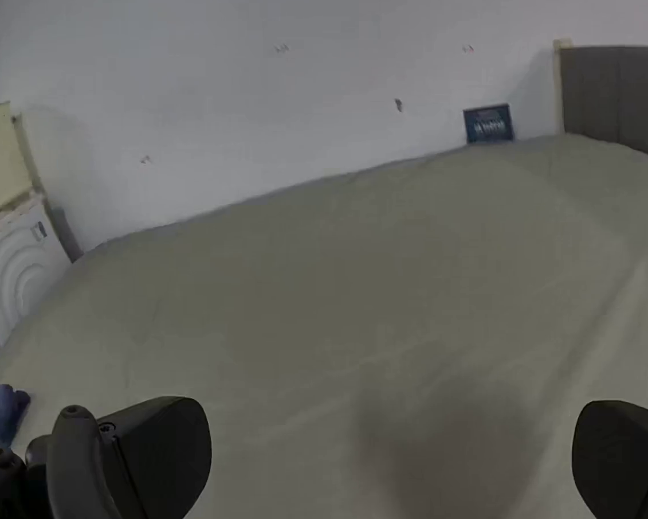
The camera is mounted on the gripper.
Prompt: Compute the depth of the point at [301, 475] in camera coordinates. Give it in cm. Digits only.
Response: 26.6

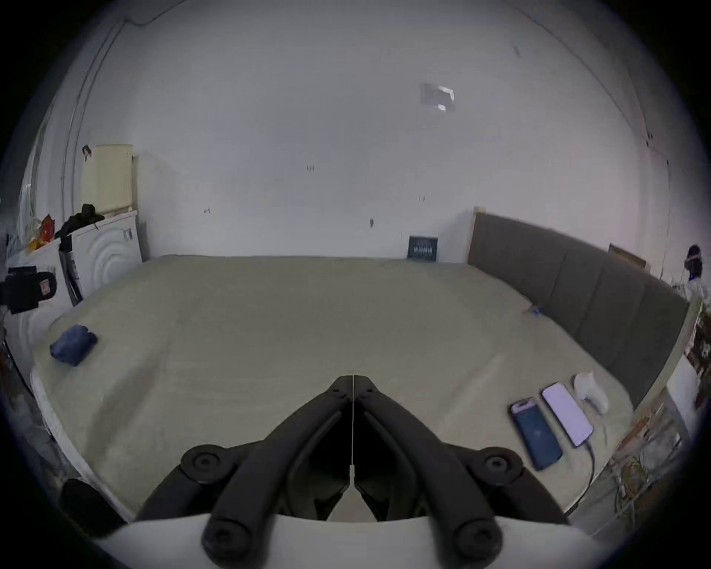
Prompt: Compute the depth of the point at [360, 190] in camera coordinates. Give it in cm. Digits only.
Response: 103.9

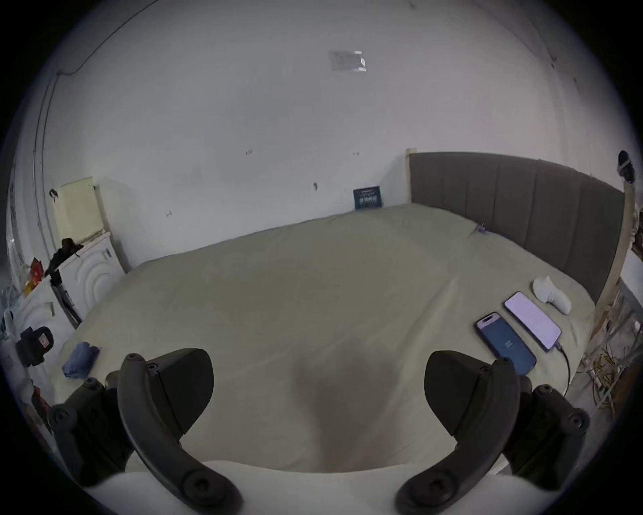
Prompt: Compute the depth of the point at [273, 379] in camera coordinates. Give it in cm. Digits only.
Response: 26.7

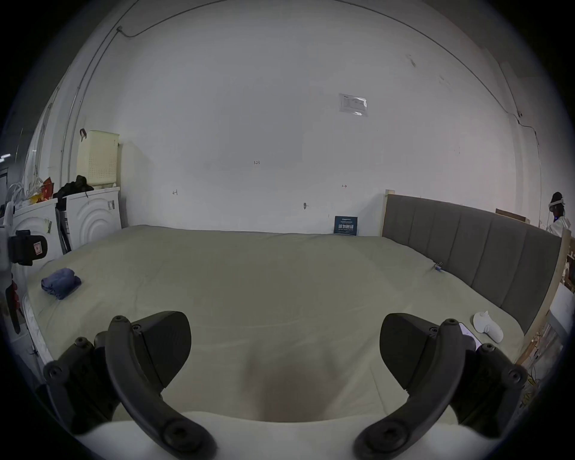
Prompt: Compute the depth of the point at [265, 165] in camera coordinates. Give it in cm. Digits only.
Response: 108.2

